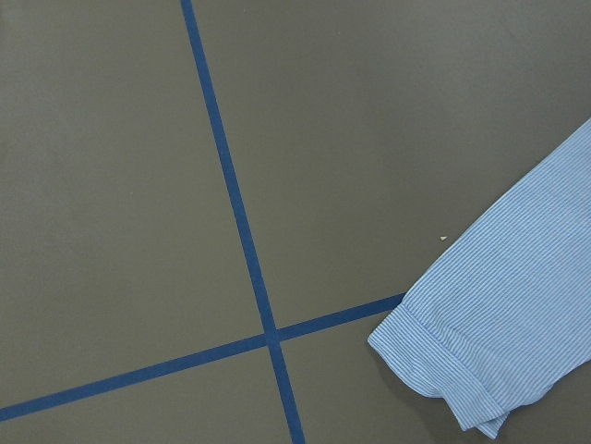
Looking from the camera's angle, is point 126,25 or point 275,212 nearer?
point 275,212

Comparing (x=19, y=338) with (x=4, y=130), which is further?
(x=4, y=130)

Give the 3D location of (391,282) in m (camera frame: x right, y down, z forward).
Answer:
(0.078, 0.048, 0.353)

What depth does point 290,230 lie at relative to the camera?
14.31 inches

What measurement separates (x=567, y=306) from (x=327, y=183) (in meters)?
0.217

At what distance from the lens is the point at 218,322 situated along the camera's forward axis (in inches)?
13.79

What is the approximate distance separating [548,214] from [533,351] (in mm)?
112

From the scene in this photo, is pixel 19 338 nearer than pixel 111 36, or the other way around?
pixel 19 338

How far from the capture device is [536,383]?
327 millimetres

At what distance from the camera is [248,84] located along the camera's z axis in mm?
390

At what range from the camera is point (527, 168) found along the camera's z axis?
0.368 metres

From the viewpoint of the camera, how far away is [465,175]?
1.208ft

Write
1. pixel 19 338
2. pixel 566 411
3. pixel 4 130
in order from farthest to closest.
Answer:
pixel 4 130 > pixel 19 338 > pixel 566 411

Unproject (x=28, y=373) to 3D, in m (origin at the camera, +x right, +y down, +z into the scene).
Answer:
(-0.217, 0.121, 0.347)

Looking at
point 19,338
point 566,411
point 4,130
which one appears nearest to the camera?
point 566,411

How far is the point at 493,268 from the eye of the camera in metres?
0.349

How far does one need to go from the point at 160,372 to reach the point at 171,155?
7.17 inches

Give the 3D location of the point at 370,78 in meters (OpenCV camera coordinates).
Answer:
(0.067, -0.132, 0.388)

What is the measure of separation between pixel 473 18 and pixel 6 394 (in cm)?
51.7

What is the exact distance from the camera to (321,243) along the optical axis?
36.1cm

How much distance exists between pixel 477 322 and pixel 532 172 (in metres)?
0.136

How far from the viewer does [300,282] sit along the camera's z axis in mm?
355

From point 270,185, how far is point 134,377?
0.628 feet
